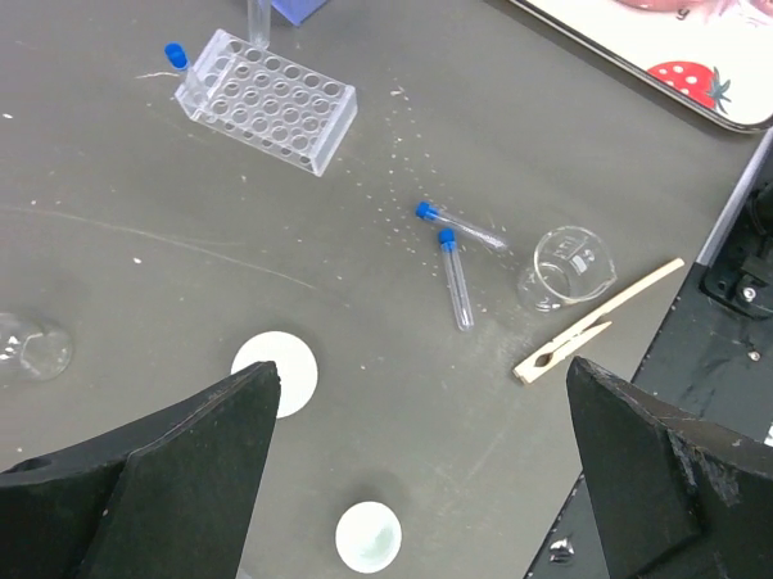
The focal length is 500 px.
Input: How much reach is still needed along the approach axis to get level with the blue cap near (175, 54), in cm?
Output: 29.5
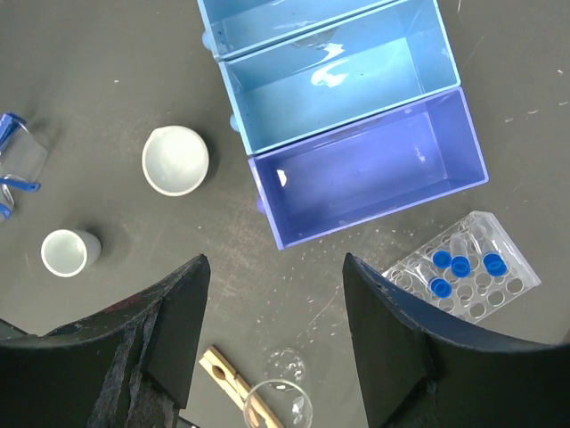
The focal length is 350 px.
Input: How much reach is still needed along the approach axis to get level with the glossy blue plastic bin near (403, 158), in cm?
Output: 17.5
